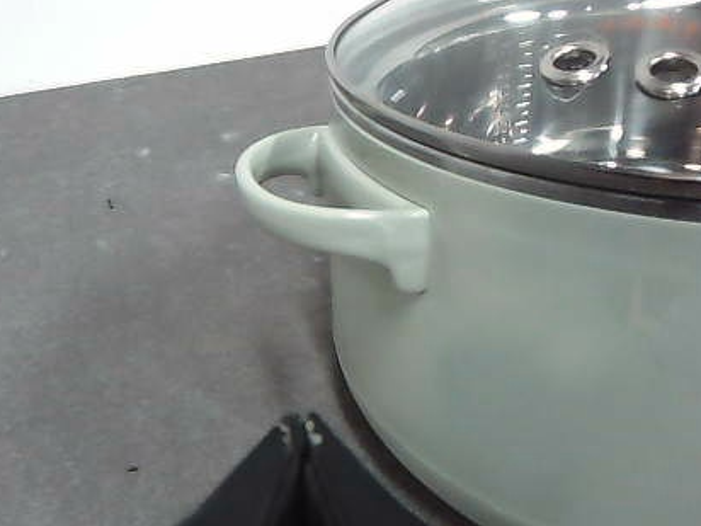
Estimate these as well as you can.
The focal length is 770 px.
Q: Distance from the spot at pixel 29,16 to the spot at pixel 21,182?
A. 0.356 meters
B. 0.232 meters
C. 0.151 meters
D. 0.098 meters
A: B.
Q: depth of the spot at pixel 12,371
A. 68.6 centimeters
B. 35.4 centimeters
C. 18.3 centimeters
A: B.
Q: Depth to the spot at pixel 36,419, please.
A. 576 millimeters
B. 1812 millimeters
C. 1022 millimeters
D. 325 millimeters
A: D.
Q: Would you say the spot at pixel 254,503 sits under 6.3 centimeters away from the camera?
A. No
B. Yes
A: A.
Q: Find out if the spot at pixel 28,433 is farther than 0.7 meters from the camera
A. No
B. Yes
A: A.
